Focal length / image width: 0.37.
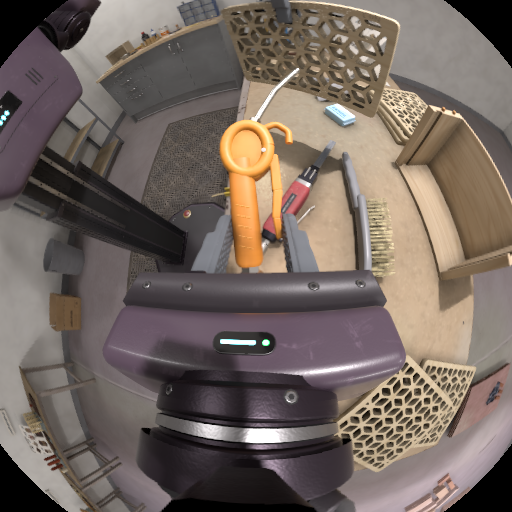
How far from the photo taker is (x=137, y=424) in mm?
1002

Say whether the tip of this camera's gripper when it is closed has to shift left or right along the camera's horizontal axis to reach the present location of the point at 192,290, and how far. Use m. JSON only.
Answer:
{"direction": "left", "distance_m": 0.026}

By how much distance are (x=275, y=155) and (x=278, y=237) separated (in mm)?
66

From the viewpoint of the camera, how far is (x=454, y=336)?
242mm

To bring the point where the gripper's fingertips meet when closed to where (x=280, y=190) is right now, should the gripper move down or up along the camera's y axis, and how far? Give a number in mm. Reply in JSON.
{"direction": "up", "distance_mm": 24}

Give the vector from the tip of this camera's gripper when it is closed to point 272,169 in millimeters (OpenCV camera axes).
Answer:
(12, -41, -22)

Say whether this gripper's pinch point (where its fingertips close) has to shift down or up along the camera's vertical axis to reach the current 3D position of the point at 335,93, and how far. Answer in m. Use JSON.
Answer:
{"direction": "up", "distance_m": 0.248}

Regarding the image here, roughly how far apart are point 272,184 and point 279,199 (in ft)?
0.043

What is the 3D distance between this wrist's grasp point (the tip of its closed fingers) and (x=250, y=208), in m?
0.021

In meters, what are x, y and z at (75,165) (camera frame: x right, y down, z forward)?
(-0.477, -0.239, 0.303)

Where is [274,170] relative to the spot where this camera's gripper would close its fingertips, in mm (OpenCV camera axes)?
(13, -40, -22)

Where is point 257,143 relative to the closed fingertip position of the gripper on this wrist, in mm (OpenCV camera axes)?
(0, -63, -26)

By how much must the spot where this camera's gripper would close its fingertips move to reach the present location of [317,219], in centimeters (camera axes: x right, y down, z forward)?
(11.9, -4.4, 19.6)

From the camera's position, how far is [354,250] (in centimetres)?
33.3

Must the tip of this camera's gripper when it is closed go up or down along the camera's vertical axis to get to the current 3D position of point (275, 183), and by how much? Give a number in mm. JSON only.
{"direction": "up", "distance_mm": 29}

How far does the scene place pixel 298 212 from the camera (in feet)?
1.206

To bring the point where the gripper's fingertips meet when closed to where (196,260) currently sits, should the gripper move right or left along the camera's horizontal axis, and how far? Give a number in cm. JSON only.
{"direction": "left", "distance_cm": 3.6}

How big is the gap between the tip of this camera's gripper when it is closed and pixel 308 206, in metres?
0.241

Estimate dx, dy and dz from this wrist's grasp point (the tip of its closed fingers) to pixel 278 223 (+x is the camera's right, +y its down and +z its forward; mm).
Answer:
(16, 2, -14)
